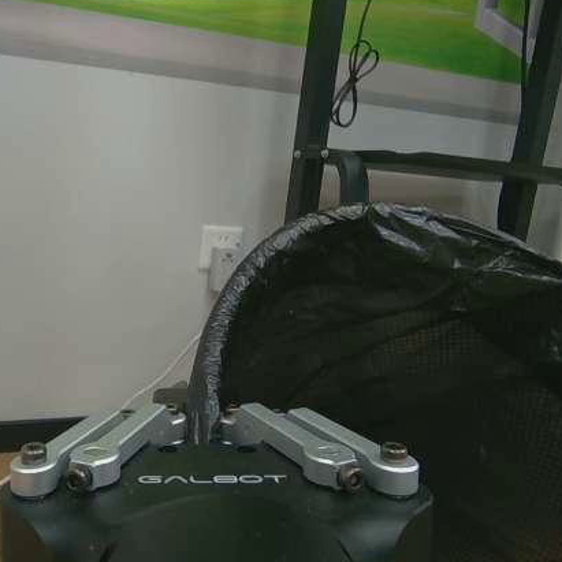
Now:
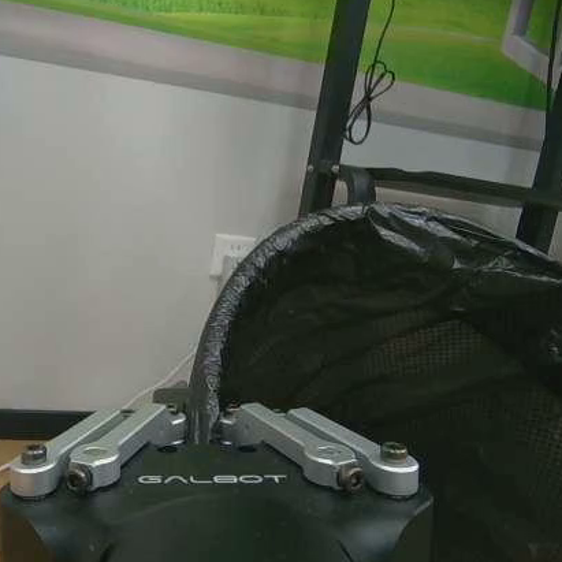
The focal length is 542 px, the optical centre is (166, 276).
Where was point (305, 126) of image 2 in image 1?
[288, 110]
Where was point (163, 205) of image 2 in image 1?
[147, 200]
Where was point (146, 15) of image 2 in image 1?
[120, 2]
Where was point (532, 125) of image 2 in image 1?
[509, 98]
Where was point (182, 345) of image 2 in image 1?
[175, 341]
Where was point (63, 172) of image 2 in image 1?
[42, 172]
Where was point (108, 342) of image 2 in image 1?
[99, 344]
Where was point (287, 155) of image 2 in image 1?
[271, 141]
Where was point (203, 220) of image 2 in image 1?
[189, 213]
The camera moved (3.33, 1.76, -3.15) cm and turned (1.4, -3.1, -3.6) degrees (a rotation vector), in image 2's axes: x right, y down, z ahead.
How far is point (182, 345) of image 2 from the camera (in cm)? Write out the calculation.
Match in image 1: (175, 341)
Lens distortion: small
Corrected for the turn = (175, 341) rotated by (-1.4, 3.1, 3.6) degrees = (200, 356)
Shift in x = 200 - 182 = 18 px
Pixels from centre = 200 - 166 = 34 px
Depth = (focal length * move right - pixels from centre * move ahead) / shift = (542 * 3.33 - 34 * (-3.15)) / 18 = (1804.86 - (-107.1)) / 18 = 1911.96 / 18 = 106.2 cm
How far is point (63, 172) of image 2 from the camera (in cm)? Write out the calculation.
Match in image 1: (42, 172)
Lens distortion: small
Corrected for the turn = (42, 172) rotated by (-1.4, 3.1, 3.6) degrees = (79, 180)
Shift in x = 79 - 63 = 16 px
Pixels from centre = 79 - 166 = -87 px
Depth = (focal length * move right - pixels from centre * move ahead) / shift = (542 * 3.33 - (-87) * (-3.15)) / 16 = (1804.86 - 274.05) / 16 = 1530.81 / 16 = 95.7 cm
